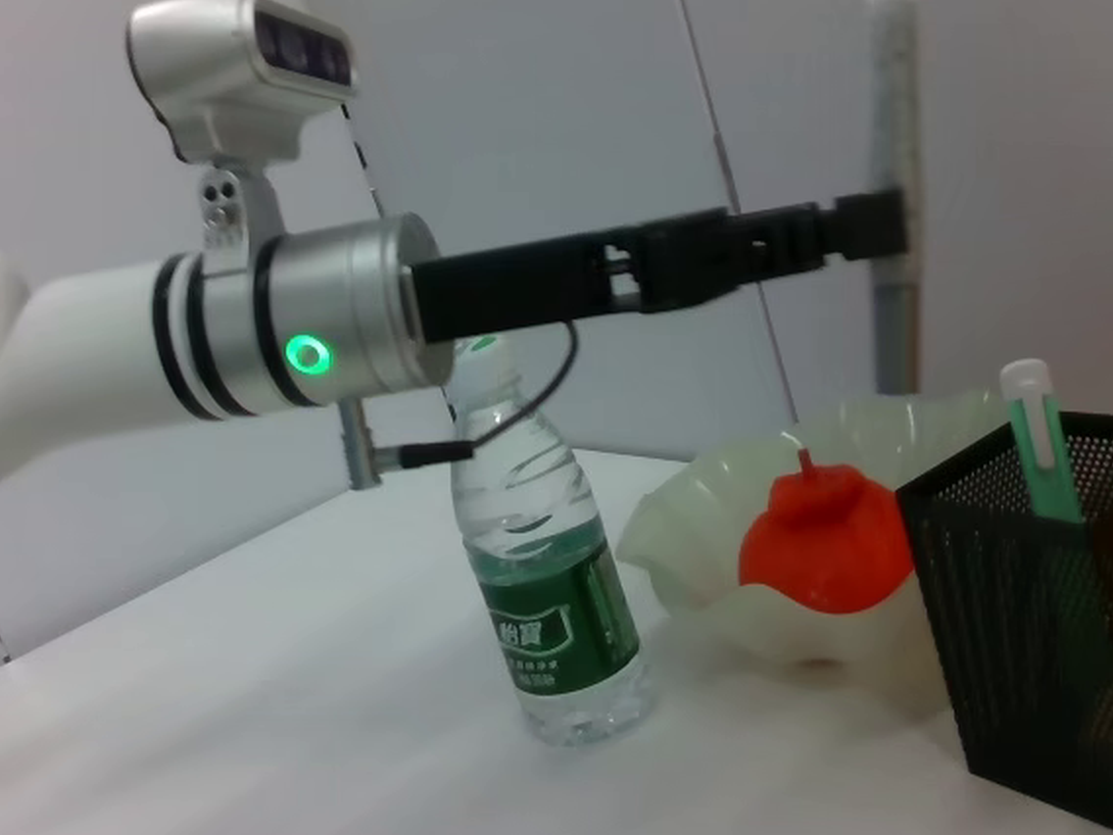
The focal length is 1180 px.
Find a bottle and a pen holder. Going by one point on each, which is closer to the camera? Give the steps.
Bottle: pixel (547, 585), depth ~ 49.0 cm
Pen holder: pixel (1047, 636), depth ~ 36.3 cm
Compare the depths: 36.3 < 49.0
Answer: pen holder
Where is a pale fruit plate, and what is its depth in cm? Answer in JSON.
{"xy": [704, 538], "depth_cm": 60.6}
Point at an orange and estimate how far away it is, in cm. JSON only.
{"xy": [825, 526], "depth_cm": 51.9}
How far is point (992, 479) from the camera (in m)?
0.42
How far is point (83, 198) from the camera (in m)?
0.88
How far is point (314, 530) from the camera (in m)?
0.93
